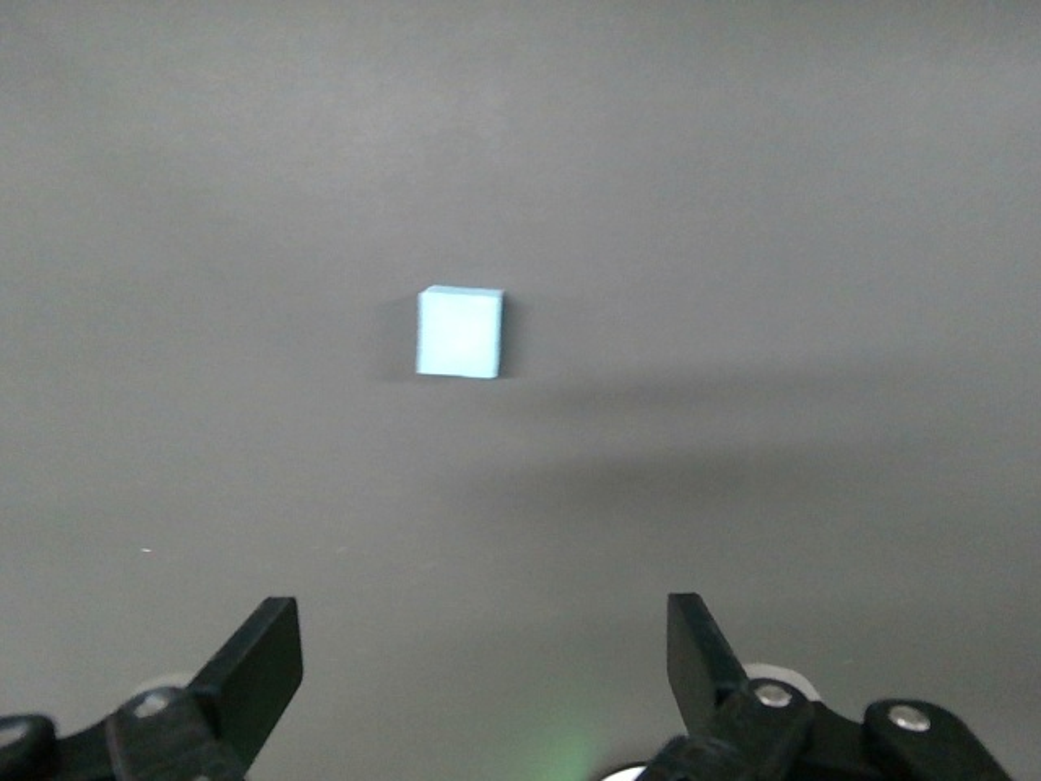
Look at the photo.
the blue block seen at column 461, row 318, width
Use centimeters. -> That'd be about 6.2 cm.
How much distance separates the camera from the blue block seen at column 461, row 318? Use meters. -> Maybe 0.474 m.
